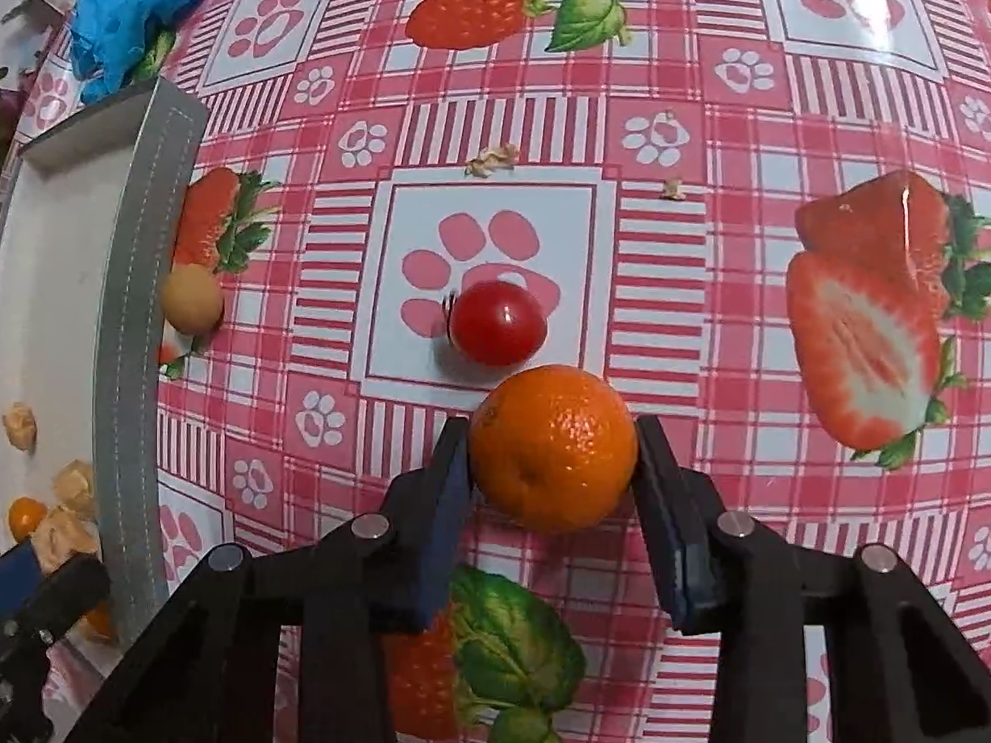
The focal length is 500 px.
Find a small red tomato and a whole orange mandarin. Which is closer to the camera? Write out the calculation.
Small red tomato: pixel (497, 326), depth ~ 12.2 cm
Whole orange mandarin: pixel (551, 439), depth ~ 9.9 cm
Compare the depths: 9.9 < 12.2
Closer to the camera: whole orange mandarin
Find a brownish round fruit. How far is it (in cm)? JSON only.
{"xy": [192, 293], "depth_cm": 14.1}
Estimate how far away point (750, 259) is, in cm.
13.1
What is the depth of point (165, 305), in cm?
14.0
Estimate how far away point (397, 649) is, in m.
0.129
